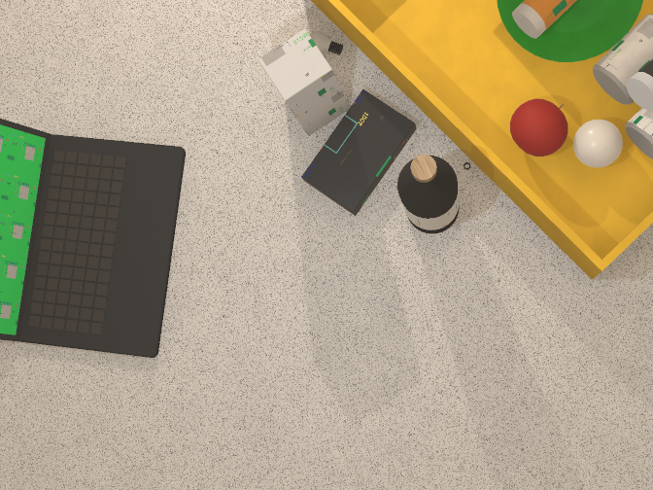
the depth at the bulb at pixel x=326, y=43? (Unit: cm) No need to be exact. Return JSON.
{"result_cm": 156}
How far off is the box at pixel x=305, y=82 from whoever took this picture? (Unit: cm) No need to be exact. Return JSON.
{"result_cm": 137}
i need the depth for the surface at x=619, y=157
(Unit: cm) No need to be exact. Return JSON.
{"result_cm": 150}
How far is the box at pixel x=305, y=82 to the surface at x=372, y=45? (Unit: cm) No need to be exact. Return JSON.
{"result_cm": 14}
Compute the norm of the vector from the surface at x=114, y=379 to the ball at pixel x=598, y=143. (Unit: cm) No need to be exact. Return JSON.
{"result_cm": 76}
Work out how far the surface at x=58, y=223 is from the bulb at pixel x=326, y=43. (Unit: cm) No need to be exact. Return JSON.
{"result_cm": 47}
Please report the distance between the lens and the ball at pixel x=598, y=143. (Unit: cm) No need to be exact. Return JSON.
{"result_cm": 144}
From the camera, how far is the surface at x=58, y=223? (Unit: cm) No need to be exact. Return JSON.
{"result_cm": 159}
